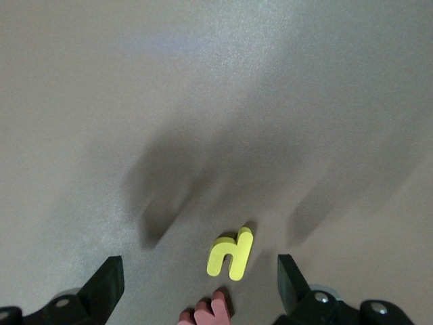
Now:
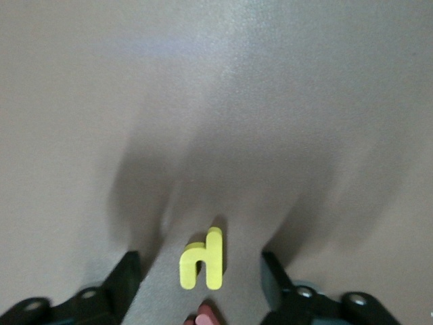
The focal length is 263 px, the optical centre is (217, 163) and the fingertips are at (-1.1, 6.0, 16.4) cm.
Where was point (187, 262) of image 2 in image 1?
[218, 254]
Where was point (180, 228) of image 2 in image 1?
[214, 222]
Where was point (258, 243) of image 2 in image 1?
[282, 244]
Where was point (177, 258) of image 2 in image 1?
[207, 248]
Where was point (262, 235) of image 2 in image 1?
[286, 238]
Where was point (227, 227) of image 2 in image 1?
[257, 228]
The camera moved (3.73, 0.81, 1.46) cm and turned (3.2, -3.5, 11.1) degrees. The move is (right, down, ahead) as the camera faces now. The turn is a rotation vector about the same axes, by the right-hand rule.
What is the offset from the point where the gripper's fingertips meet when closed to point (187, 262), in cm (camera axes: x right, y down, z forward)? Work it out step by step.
In image 1: (218, 254)
Lens distortion: small
With the camera's turn undone = (218, 254) rotated by (-3.2, 3.5, -11.1) degrees = (254, 268)
Disparity in x = 254 - 187 = 67 px
Pixels from centre = 254 - 217 = 37 px
Depth = (focal length * move right - pixels from centre * move ahead) / disparity = (263 * 3.73 - 37 * 1.46) / 67 = (980.99 - 54.02) / 67 = 926.97 / 67 = 13.8 cm
Right of the camera = (x - centre x) * depth / focal length = (187 - 217) * 13.8 / 263 = -1.6 cm
Down from the camera = (y - centre y) * depth / focal length = (262 - 163) * 13.8 / 263 = 5.2 cm
Offset = (right, down, depth) - fingertips = (-1.6, 5.2, 13.8) - (-1.1, 6.0, 16.4) = (-0.5, -0.8, -2.6) cm
Between the fingers? maybe
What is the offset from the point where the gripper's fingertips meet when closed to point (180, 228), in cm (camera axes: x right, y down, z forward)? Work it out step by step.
In image 1: (214, 222)
Lens distortion: small
With the camera's turn undone = (214, 222) rotated by (-3.2, 3.5, -11.1) degrees = (243, 236)
Disparity in x = 243 - 180 = 63 px
Pixels from centre = 243 - 217 = 26 px
Depth = (focal length * move right - pixels from centre * move ahead) / disparity = (263 * 3.73 - 26 * 1.46) / 63 = (980.99 - 37.96) / 63 = 943.03 / 63 = 15.0 cm
Right of the camera = (x - centre x) * depth / focal length = (180 - 217) * 15.0 / 263 = -2.1 cm
Down from the camera = (y - centre y) * depth / focal length = (228 - 163) * 15.0 / 263 = 3.7 cm
Offset = (right, down, depth) - fingertips = (-2.1, 3.7, 15.0) - (-1.1, 6.0, 16.4) = (-1.0, -2.3, -1.4) cm
Between the fingers? no
